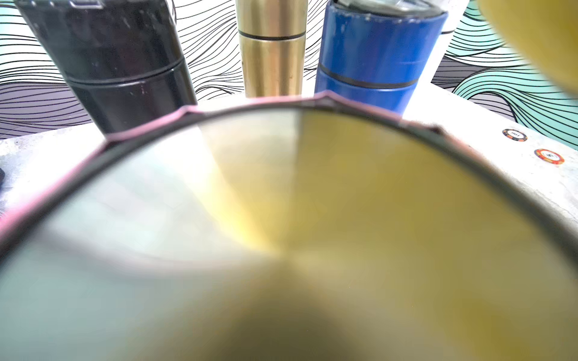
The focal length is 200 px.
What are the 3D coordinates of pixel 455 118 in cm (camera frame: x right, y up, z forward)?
(39.6, 14.3, 47.1)

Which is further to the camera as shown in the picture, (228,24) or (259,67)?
(228,24)

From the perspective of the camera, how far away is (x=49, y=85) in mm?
395

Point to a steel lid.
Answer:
[281,203]

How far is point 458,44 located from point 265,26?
68.1 cm

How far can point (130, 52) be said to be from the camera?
0.101 metres

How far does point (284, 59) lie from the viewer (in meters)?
0.183

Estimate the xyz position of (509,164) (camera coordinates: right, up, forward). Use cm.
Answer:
(41.1, 3.4, 37.0)

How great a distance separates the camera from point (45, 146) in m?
0.366

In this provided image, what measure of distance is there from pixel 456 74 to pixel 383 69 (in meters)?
0.694

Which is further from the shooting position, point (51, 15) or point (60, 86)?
point (60, 86)

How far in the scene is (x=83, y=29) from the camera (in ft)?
0.295

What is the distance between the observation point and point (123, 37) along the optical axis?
0.317 feet

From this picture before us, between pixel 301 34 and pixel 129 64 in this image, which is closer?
pixel 129 64

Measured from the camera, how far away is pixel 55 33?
0.299ft

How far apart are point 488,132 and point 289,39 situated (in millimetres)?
511

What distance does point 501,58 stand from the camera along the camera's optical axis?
0.499 m

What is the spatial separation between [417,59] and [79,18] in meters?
0.160
